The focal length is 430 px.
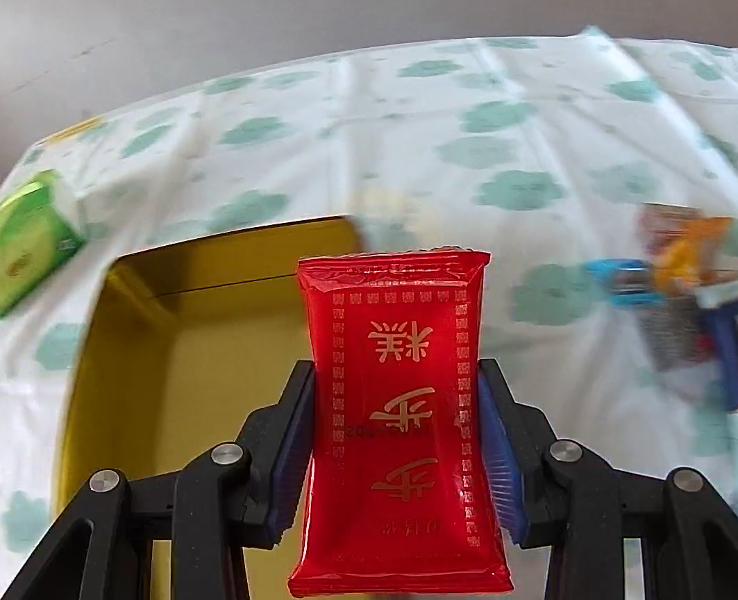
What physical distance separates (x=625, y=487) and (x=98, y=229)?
1.418 ft

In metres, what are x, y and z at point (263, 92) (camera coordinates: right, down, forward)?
(-0.124, -0.233, 0.438)

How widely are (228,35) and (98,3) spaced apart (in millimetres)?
443

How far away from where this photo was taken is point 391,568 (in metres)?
0.098

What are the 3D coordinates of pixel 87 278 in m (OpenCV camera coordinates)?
(-0.246, -0.013, 0.315)

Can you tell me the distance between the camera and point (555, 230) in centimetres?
27.0

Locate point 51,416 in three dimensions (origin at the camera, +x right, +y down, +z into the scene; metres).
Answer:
(-0.238, 0.092, 0.248)

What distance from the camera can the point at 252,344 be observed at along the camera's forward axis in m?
0.258

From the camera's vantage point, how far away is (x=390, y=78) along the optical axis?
413mm

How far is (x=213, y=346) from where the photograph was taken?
0.854 feet

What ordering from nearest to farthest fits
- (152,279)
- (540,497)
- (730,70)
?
(540,497) < (152,279) < (730,70)

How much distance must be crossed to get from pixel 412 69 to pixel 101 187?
36.9 cm

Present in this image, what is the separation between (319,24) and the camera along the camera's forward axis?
0.967 m

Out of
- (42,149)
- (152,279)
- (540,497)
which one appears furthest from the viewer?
(42,149)

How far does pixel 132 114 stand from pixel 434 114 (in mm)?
419

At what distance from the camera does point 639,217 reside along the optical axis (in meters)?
0.250

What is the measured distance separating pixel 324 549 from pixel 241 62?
1.245 m

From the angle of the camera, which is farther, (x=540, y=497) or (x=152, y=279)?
(x=152, y=279)

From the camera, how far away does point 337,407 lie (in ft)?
0.374

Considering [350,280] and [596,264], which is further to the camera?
[596,264]

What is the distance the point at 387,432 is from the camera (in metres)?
0.111

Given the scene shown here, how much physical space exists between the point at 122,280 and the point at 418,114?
28.7cm

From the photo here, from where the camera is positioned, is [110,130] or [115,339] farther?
[110,130]
